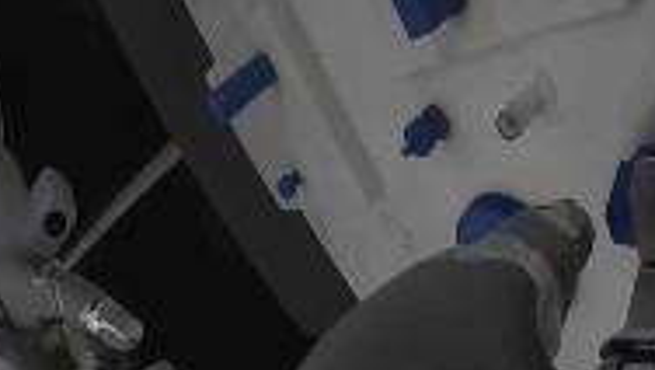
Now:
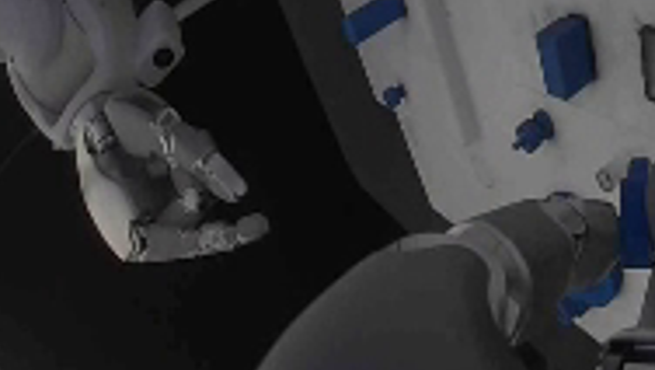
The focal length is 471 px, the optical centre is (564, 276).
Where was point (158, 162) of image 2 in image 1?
[52, 330]
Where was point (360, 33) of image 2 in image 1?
[228, 107]
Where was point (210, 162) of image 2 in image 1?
[99, 307]
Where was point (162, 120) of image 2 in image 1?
[47, 273]
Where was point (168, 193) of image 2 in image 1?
[67, 366]
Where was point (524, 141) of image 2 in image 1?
[414, 144]
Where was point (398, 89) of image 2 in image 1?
[292, 175]
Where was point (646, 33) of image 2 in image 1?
out of view
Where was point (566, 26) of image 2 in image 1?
out of view
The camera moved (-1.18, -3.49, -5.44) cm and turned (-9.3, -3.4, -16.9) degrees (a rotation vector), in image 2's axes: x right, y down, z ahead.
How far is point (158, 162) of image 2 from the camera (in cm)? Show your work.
Same point in image 1: (52, 330)
Lens distortion: too large to triangulate
Depth ~ 27.8 cm
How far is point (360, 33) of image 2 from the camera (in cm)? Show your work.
Same point in image 1: (228, 107)
Lens distortion: too large to triangulate
Depth ~ 24.9 cm
